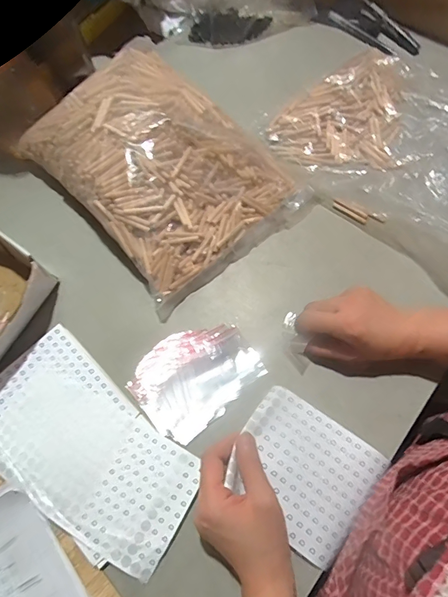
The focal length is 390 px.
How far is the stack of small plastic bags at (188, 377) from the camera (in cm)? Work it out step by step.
Edges: (146, 415), (240, 334)
True size ≈ 14.3 cm
Size in pixels = √((240 - 146)² + (415 - 334)²) = 124 px
Depth = focal length · true size / size in pixels = 390 · 14.3 / 124 = 45.0 cm
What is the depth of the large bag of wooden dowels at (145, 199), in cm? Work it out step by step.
Edges: (84, 80), (239, 259)
True size ≈ 31.6 cm
Size in pixels = √((239 - 84)² + (259 - 80)²) = 237 px
Depth = focal length · true size / size in pixels = 390 · 31.6 / 237 = 52.0 cm
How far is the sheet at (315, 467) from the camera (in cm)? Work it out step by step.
Edges: (242, 430), (358, 510)
True size ≈ 14.2 cm
Size in pixels = √((358 - 242)² + (510 - 430)²) = 141 px
Depth = focal length · true size / size in pixels = 390 · 14.2 / 141 = 39.3 cm
